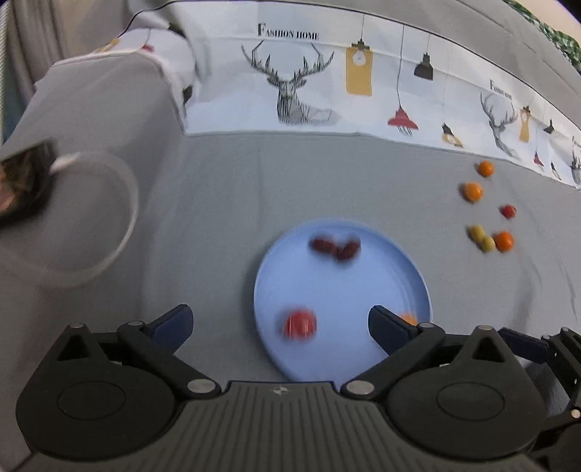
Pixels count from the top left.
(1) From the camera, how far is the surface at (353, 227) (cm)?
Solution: 32.0cm
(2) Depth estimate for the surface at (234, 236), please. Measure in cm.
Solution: 32.2cm
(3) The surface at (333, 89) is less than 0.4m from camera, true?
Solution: No
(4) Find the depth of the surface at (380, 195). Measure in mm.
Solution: 389mm
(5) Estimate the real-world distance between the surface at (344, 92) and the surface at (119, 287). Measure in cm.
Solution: 53.0cm
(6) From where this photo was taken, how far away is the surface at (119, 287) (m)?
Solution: 0.206m
